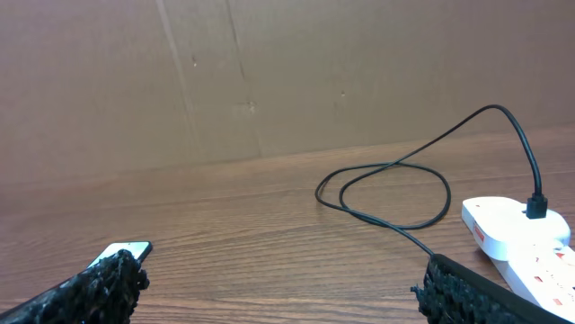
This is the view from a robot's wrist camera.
* **left or right the white adapter:** right
* **Euclidean distance to the phone @ (140,247) from fingertips:** 392 mm
* **the white adapter distance along gripper axis:** 131 mm
